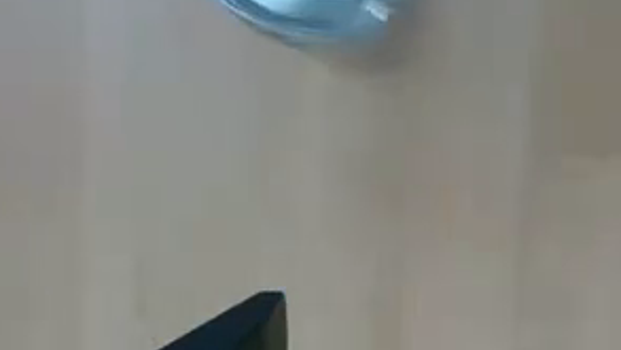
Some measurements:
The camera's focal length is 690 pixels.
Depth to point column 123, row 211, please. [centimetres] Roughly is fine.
The camera's distance to point column 123, row 211 comes out to 31 centimeters.

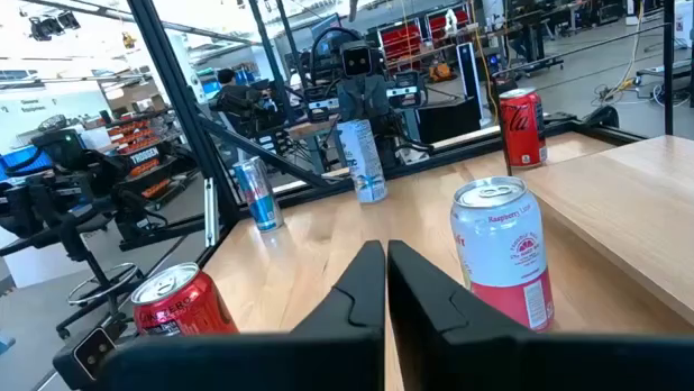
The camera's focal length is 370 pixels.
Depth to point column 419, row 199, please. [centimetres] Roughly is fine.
The camera's distance to point column 419, row 199 comes out to 62 centimeters.

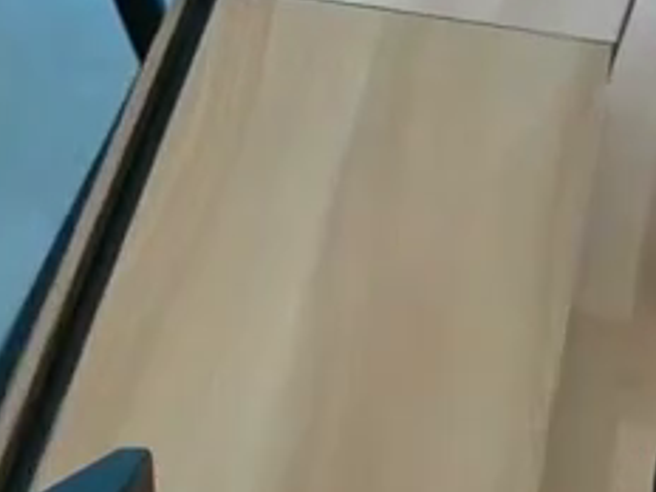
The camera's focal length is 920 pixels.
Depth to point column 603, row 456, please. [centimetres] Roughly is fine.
The camera's distance to point column 603, row 456 comes out to 40 centimeters.

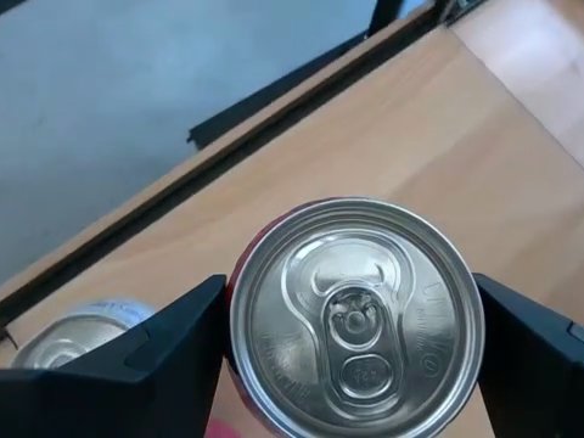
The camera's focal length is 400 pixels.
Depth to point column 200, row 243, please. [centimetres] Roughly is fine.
The camera's distance to point column 200, row 243 comes out to 27 centimeters.

